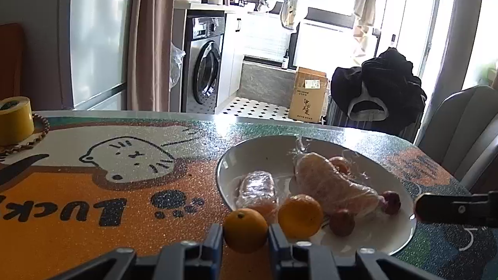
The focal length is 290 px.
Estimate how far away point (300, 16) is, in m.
2.00
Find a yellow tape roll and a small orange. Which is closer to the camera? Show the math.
Yellow tape roll: pixel (9, 118), depth ≈ 31.0 cm
Small orange: pixel (300, 216), depth ≈ 23.9 cm
Comparison: 23.9 < 31.0
Closer to the camera: small orange
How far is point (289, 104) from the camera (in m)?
2.78
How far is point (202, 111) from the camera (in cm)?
199.4
